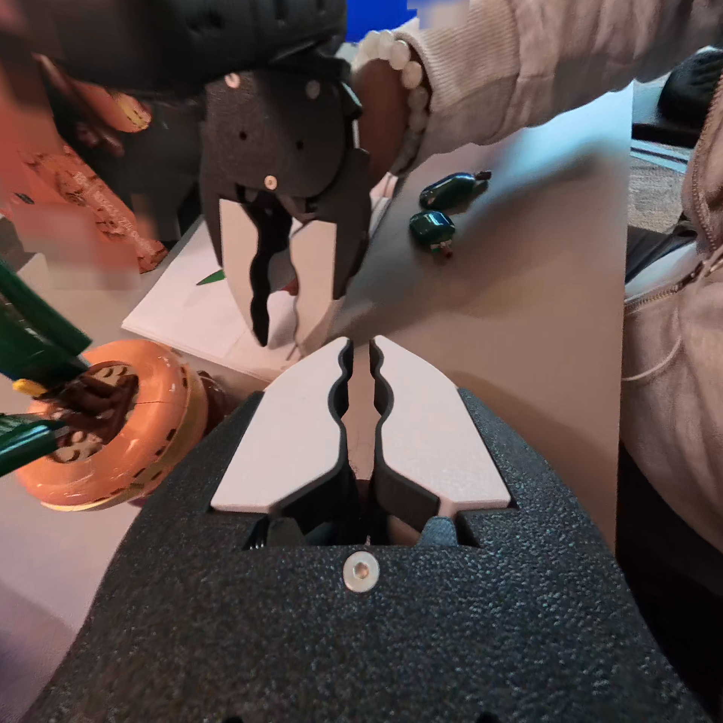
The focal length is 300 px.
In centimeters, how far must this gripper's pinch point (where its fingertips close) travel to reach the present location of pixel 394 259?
12.8

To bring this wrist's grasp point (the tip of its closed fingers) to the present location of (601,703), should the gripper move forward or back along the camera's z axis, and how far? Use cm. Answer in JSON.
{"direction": "back", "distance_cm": 10.7}

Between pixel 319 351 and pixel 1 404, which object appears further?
pixel 1 404

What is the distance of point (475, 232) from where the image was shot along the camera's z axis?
24.4 cm

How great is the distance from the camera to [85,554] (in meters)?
0.181

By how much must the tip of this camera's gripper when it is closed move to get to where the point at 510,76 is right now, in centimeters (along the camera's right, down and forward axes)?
(8.3, -14.9, 2.4)

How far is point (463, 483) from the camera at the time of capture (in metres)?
0.067

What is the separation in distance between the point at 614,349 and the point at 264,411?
203 millimetres

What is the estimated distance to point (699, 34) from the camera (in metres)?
0.183

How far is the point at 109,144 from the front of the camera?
236mm

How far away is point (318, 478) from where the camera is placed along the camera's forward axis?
0.069 m

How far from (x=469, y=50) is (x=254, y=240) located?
151mm

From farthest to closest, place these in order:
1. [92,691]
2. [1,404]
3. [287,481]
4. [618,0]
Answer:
[1,404], [618,0], [287,481], [92,691]

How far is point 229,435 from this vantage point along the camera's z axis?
80 millimetres

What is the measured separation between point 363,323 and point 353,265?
0.065 m

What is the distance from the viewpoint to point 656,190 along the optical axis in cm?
113.2

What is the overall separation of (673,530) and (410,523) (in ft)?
0.772

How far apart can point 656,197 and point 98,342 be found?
1671mm

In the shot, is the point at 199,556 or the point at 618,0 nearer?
the point at 199,556

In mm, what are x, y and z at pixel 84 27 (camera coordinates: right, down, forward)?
(-58, -70, 64)

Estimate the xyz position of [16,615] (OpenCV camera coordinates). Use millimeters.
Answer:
(-196, 144, 172)

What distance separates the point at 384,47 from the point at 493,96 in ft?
0.224

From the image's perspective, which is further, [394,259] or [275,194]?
[394,259]

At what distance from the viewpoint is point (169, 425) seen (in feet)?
0.441

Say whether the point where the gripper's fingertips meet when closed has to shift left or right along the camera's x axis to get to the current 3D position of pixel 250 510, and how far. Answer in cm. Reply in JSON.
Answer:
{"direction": "left", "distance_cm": 2.3}

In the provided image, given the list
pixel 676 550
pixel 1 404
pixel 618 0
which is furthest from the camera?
pixel 1 404

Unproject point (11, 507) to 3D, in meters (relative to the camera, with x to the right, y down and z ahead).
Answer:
(-0.235, 0.098, 0.203)
